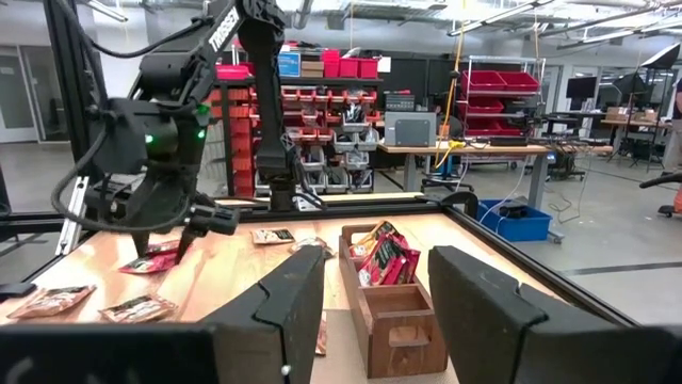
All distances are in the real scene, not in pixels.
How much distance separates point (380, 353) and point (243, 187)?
2.318 metres

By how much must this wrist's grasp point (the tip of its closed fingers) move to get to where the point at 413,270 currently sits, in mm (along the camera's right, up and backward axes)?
(76, -75, -308)

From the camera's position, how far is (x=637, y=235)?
9.990 ft

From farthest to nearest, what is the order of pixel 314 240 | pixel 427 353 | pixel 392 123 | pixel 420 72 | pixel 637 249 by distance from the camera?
pixel 420 72 > pixel 637 249 > pixel 392 123 > pixel 314 240 > pixel 427 353

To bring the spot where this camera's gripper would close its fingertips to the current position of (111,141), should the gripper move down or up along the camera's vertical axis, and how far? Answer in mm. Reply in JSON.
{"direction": "up", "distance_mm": 70}

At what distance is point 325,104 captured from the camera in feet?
6.871

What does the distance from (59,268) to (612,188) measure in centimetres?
567.3

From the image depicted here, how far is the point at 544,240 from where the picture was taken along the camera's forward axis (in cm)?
289.7

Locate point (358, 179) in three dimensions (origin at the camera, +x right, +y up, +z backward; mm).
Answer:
(103, 86, -2185)

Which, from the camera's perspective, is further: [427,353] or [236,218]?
[236,218]

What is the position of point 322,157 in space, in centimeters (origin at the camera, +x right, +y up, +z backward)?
(-12.2, 21.9, -210.9)

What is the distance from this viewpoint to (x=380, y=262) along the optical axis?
428mm

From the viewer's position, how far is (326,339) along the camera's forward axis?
385 mm

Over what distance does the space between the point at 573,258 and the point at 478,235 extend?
2.449 m

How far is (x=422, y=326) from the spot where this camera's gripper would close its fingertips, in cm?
25.9

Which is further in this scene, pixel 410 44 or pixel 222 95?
pixel 410 44

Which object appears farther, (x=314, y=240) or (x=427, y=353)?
(x=314, y=240)

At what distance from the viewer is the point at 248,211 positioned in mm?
725

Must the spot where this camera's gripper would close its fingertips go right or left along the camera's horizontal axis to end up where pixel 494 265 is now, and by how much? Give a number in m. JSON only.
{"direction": "right", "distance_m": 0.243}

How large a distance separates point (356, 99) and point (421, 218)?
1.436m

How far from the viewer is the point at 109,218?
419 millimetres

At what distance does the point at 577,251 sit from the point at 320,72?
2.417 m

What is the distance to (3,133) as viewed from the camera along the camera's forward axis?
4145mm

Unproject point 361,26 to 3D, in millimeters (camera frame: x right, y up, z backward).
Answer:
(251, 2152, -4420)

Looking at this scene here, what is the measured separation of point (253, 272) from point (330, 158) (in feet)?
5.507

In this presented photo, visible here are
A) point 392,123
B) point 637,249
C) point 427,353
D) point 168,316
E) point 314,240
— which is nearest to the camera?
point 427,353

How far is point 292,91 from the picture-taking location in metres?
2.071
